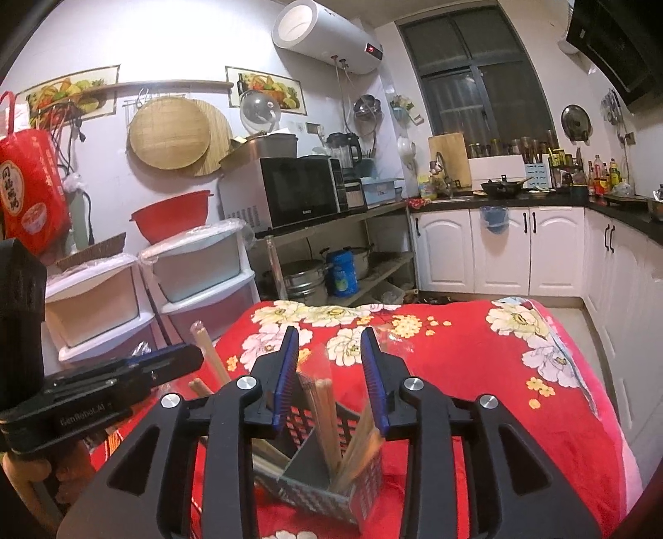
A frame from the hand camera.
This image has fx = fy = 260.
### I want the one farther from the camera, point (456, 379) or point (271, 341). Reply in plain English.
Looking at point (456, 379) and point (271, 341), the one further back is point (271, 341).

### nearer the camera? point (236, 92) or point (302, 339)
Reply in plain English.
Of point (236, 92) and point (302, 339), the lower depth value goes to point (302, 339).

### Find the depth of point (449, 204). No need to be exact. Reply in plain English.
Measured from the camera, point (449, 204) is 1465 mm away.

